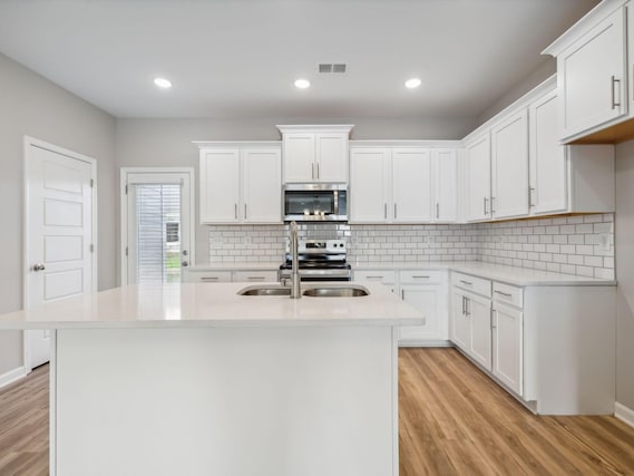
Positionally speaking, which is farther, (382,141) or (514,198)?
(382,141)

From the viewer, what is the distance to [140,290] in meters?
2.05

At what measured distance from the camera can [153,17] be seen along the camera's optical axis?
2.48 m

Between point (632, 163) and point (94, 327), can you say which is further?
point (632, 163)

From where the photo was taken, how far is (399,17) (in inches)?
97.0

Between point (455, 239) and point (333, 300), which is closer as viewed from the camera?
point (333, 300)

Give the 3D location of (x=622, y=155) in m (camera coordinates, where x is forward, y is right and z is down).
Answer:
(2.26, 1.99, -0.54)

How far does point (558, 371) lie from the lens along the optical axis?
93.2 inches

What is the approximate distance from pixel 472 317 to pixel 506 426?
1.15 m

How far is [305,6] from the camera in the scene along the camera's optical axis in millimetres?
2355

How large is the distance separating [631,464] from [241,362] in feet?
6.98

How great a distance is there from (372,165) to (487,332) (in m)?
2.13

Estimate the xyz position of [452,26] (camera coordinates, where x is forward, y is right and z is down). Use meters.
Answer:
(2.56, 1.00, -1.55)

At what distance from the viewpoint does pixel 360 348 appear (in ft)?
5.05

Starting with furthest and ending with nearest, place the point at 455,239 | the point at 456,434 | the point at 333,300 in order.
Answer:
1. the point at 455,239
2. the point at 456,434
3. the point at 333,300

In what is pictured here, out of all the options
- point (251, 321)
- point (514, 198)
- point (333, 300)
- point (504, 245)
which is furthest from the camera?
point (504, 245)

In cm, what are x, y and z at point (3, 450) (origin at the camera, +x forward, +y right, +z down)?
(207, -181, 123)

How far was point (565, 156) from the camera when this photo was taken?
2351 millimetres

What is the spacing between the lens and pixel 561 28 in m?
2.57

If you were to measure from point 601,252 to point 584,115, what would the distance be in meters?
0.98

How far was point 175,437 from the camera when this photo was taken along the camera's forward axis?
1.54 metres

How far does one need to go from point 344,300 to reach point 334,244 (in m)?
2.61

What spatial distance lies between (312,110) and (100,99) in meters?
2.35
